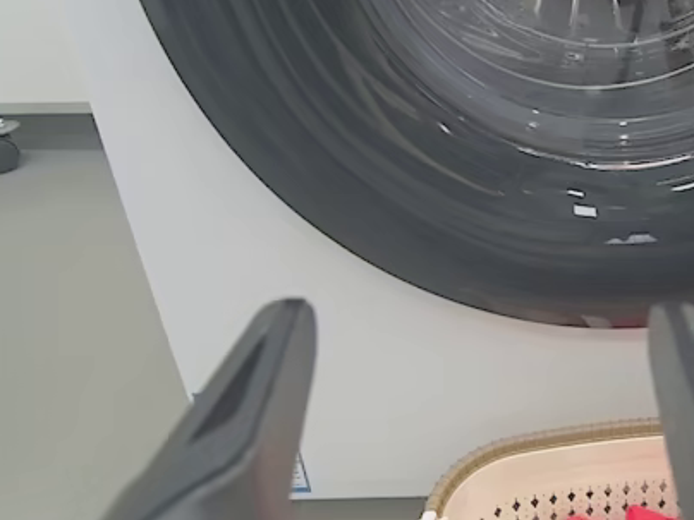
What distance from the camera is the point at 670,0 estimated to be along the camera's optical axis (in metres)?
0.420

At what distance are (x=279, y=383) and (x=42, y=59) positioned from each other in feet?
3.756

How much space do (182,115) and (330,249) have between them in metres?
0.112

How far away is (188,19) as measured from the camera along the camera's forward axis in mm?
408

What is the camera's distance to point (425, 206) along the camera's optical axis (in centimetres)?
44.2

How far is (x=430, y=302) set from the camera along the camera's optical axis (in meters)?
0.518

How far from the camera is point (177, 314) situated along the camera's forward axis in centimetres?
55.8

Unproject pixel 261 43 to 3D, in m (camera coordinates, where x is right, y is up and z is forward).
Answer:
(-0.040, 0.104, 0.414)

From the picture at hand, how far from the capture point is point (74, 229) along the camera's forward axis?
41.16 inches

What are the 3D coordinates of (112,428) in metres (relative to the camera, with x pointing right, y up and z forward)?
(-0.192, -0.141, 0.769)

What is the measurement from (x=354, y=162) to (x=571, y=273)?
12.8cm

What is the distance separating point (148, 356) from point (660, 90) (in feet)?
1.835

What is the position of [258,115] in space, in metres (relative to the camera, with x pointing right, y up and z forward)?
(-0.043, 0.072, 0.432)

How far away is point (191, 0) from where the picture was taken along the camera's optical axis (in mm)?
402

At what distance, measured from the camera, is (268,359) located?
8.8cm

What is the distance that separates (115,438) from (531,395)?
376 mm

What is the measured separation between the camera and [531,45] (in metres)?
0.451
